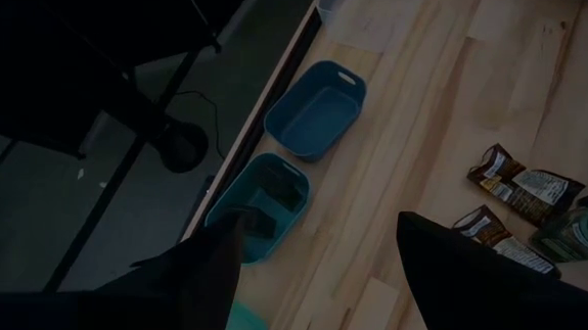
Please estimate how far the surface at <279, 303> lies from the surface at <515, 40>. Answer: roughly 55.2 cm
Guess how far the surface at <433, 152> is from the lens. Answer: roughly 49.7 cm
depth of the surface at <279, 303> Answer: roughly 47.1 cm
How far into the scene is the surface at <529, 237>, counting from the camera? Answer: roughly 42.8 cm
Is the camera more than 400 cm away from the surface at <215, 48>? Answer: nope
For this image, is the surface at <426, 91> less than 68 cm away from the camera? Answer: yep
